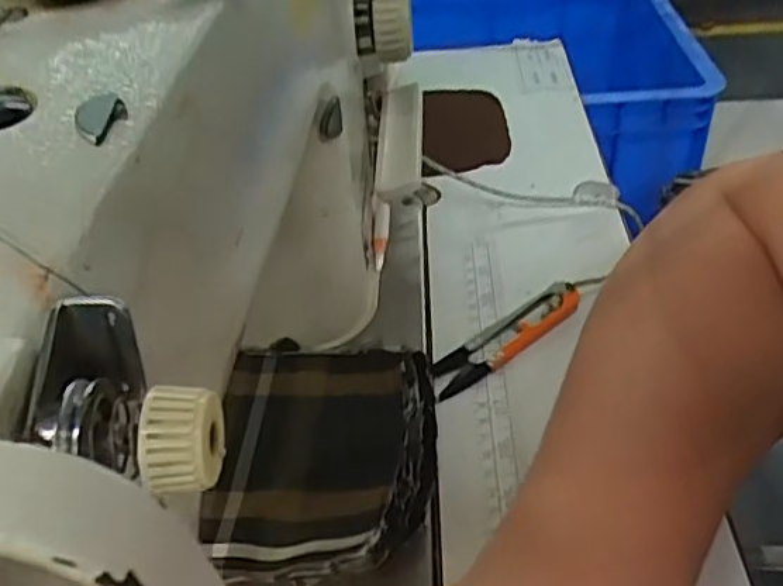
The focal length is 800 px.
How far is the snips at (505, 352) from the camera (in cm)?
41.4
